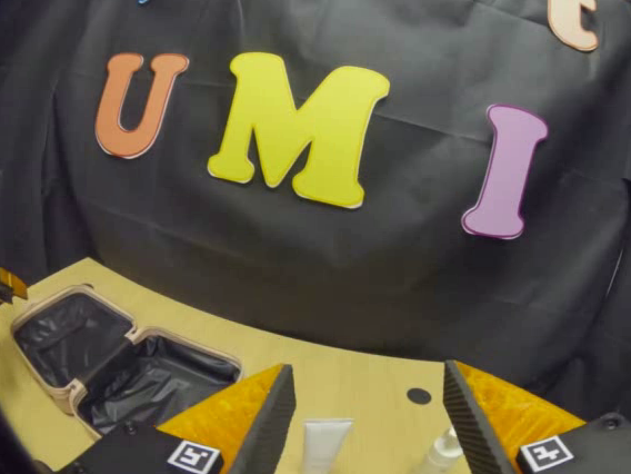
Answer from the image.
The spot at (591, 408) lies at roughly 702 millimetres from the camera.
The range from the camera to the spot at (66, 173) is 861 millimetres.
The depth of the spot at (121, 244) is 877 millimetres.
